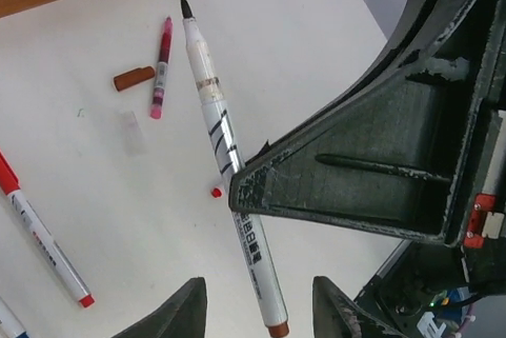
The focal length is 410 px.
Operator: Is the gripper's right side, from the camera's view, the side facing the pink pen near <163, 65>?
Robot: no
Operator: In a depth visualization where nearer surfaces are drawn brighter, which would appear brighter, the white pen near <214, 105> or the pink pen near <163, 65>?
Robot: the white pen
